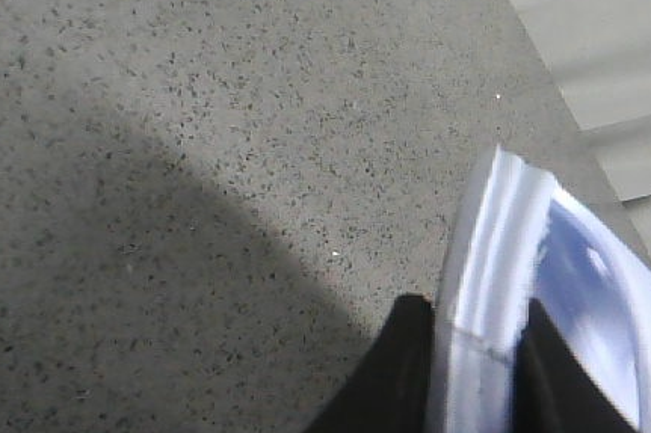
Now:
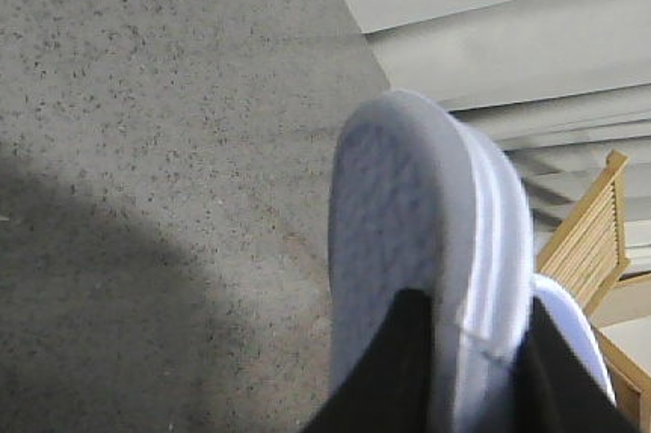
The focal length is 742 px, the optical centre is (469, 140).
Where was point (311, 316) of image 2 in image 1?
out of view
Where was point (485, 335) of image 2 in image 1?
moved
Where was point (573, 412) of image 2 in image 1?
on the gripper
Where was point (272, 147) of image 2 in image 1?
hidden
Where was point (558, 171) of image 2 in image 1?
out of view
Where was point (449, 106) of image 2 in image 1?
out of view
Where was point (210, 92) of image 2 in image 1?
hidden
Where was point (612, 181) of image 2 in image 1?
out of view
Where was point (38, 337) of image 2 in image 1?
out of view
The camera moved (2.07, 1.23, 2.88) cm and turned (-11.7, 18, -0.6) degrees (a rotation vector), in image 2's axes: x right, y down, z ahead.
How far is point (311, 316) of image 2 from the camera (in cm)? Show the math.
Match in image 1: out of view, so can't triangulate
Depth: about 58.6 cm
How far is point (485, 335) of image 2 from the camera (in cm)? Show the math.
Match in image 1: it moved, so can't triangulate
Depth: about 9.3 cm
